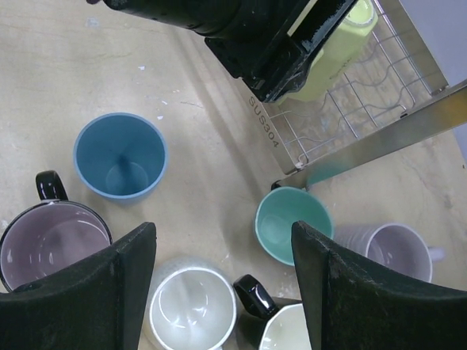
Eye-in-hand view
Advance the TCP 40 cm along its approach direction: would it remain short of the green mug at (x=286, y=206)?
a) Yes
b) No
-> b
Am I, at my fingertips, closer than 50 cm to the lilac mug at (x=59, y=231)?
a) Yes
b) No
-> a
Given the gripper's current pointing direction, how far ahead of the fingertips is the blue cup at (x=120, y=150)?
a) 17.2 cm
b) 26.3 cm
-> a
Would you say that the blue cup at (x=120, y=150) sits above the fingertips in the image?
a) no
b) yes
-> b
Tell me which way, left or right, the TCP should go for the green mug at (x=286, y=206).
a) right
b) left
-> a
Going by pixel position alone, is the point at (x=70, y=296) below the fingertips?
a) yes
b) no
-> a
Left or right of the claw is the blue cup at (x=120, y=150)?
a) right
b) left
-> b
